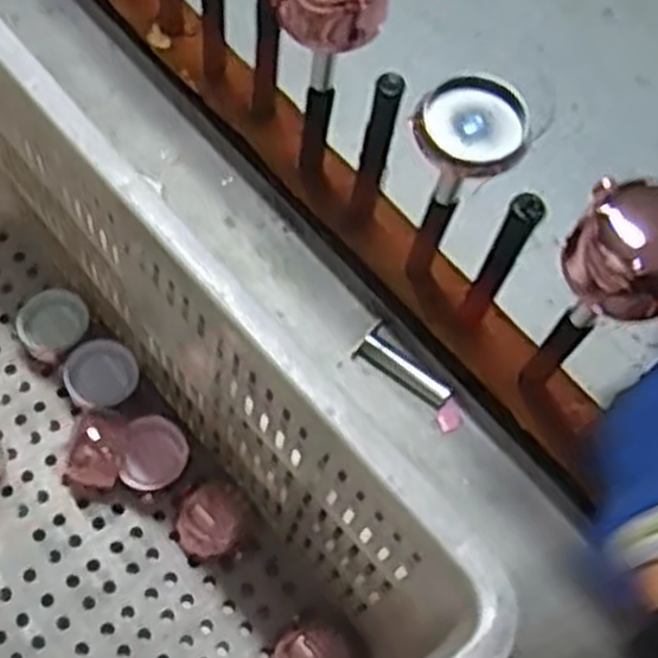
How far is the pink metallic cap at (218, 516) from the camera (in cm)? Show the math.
Opposite edges: (213, 480), (213, 561)
Actual size ≈ 6.3 cm
Apparent size = 561 − 480 = 81 px
Focal length ≈ 950 px
Distance from the camera = focal length × actual size ÷ apparent size = 950 × 6.3 ÷ 81 = 73.9 cm
